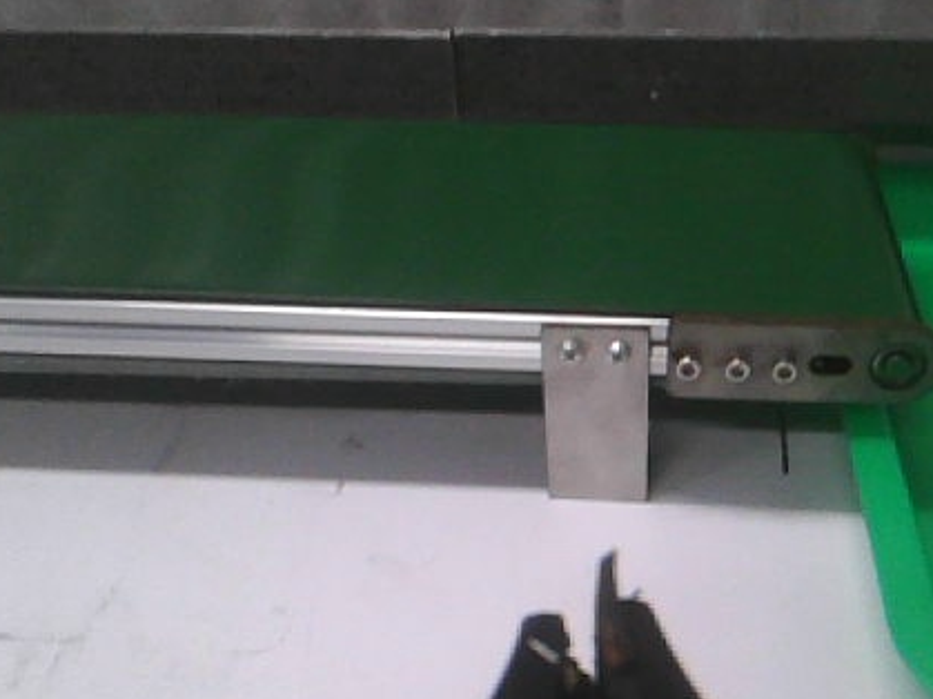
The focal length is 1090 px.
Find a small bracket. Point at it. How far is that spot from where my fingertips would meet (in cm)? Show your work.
Where the fingertips would meet: at (597, 693), depth ≈ 11.7 cm
Small bracket: at (593, 363), depth ≈ 33.8 cm
Ahead = object depth - fingertip depth = 33.8 - 11.7 = 22.1 cm
Right of the fingertips ≈ 0.4 cm
Down from the fingertips ≈ -4.1 cm
Straight-line distance = sqrt(ahead^2 + right^2 + down^2) = sqrt(22.1^2 + 0.4^2 + (-4.1)^2) = 22.5 cm
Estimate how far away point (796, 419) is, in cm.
40.3
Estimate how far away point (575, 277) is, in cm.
35.1
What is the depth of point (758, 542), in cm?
35.2
